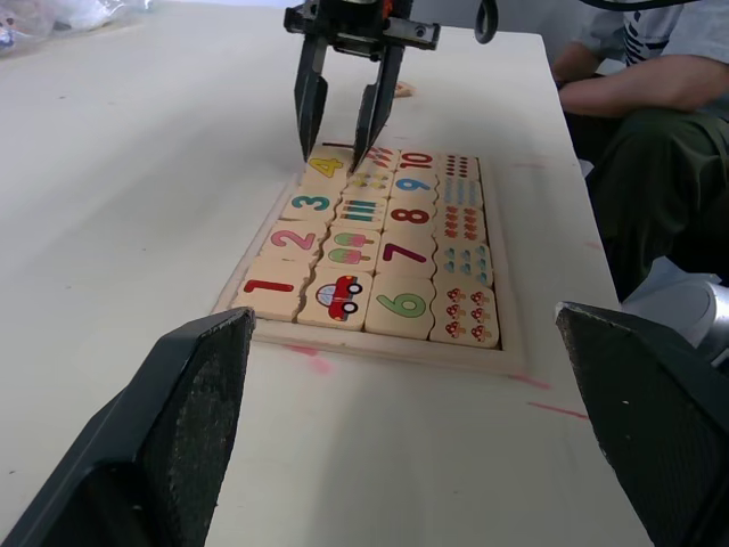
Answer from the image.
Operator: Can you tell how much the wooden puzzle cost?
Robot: No, I can't tell its price from the photo.
Operator: Is the seated person at (649, 114) at less than 1 m from the camera?
Robot: yes
Operator: What's the depth to the surface at (416, 300)?
Robot: around 0.201 m
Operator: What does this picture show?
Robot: A wooden puzzle board of number and picture tiles lies on a white table, with a black gripper above its far end and a person sitting at the right.
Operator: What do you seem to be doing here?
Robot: Working on a wooden number puzzle.
